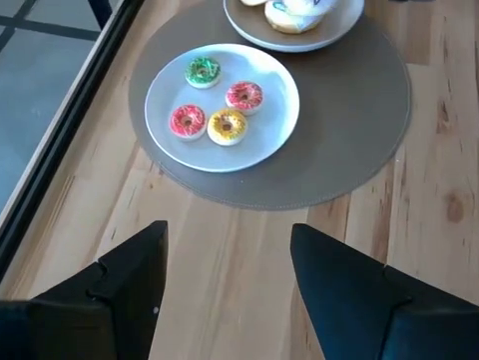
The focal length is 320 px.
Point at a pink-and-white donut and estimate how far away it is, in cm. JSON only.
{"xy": [242, 98], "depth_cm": 43.4}
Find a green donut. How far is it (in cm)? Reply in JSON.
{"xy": [203, 69], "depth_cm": 45.5}
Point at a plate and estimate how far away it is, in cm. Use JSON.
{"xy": [247, 64], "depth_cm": 46.1}
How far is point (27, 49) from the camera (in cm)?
183.9
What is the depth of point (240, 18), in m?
0.490
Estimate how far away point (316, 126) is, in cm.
42.4
